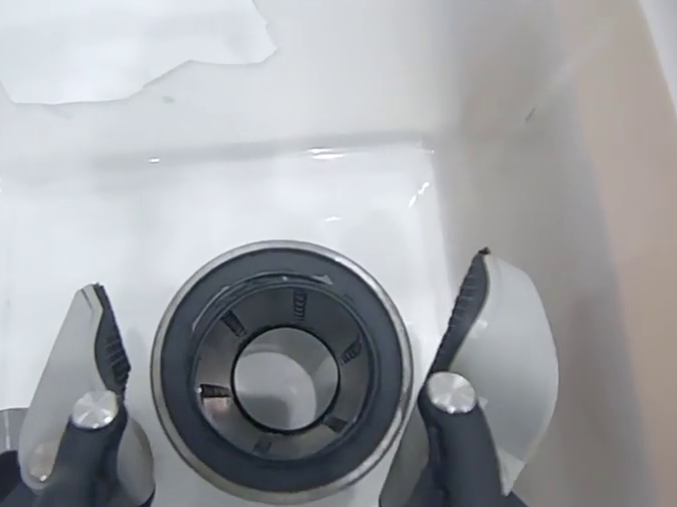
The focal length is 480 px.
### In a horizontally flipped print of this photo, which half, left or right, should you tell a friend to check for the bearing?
right

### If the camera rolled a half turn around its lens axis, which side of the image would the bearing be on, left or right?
right

